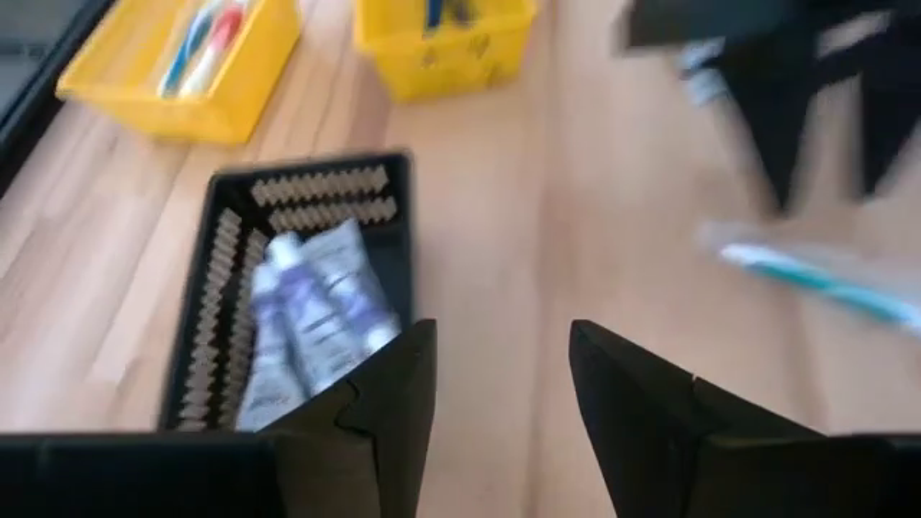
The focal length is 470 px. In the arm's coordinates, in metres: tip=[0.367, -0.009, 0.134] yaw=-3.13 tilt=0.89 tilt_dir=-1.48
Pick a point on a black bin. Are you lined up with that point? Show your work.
Black bin: pixel (216, 301)
Spot straight below the gripper: (513, 446)
Offset right in the picture ≈ -0.146 m
Offset up in the picture ≈ 0.065 m
Picture right, in the arm's axes = (cos(yaw), sin(yaw)) = (cos(-3.13), sin(-3.13)) = (-1.000, -0.012)
Picture up, in the arm's axes = (-sin(yaw), cos(yaw)) = (0.012, -1.000)
Move = offset right × picture right + offset up × picture up = -0.146 × (-1.000, -0.012) + 0.065 × (0.012, -1.000) = (0.147, -0.063) m
Goal = tip + move = (0.367, -0.009) + (0.147, -0.063) = (0.514, -0.072) m
Distance to move = √(0.147² + (-0.063)²) = 0.160 m
Lined up (within 0.02 m)? 0.160 ≥ 0.02, so no
